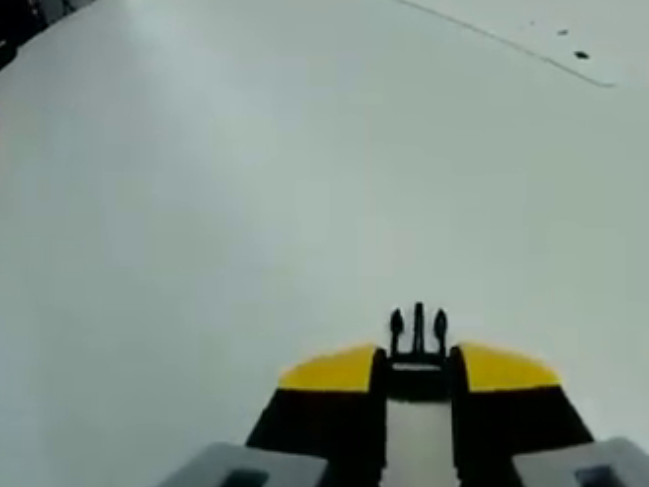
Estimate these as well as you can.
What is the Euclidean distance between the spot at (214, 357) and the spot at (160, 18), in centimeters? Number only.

39.3

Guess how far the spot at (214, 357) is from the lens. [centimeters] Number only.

14.8

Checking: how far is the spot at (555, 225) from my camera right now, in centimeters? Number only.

15.0

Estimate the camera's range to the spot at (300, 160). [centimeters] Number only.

20.2

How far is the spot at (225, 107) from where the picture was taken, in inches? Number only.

9.6

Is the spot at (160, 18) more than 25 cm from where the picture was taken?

yes

